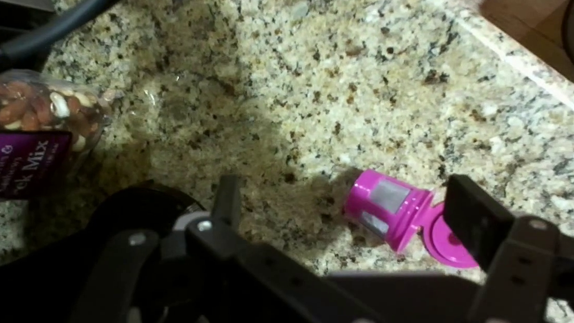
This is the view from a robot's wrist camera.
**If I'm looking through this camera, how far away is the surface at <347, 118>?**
About 0.278 metres.

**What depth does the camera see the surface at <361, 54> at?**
About 0.267 metres.

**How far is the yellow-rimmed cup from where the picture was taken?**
Not in this picture.

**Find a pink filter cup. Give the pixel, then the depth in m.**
<380, 204>, 0.243 metres

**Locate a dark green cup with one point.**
Can't see any dark green cup.

